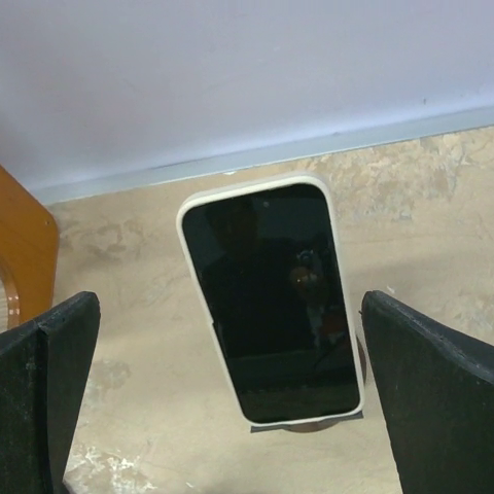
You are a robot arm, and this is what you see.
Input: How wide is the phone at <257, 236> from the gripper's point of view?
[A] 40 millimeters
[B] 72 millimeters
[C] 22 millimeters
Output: B
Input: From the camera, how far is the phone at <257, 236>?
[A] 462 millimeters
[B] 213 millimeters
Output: B
